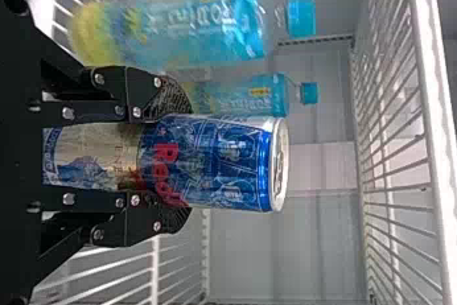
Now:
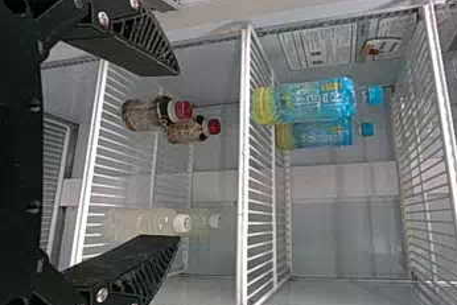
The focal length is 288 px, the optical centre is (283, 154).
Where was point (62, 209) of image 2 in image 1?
out of view
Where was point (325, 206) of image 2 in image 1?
hidden
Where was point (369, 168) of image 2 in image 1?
[317, 151]
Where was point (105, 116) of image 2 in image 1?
out of view
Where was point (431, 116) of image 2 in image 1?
[401, 60]
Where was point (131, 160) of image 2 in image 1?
out of view
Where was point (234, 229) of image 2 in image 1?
hidden
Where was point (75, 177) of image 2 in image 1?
out of view
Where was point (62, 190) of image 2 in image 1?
out of view
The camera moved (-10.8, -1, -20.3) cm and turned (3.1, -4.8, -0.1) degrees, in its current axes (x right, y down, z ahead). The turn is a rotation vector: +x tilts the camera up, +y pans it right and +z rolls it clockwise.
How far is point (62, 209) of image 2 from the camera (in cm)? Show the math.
Same point in image 1: out of view, so can't triangulate
Estimated depth ≈ 88.6 cm
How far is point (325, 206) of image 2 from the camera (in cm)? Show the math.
Same point in image 1: hidden, so can't triangulate
Estimated depth ≈ 71.9 cm
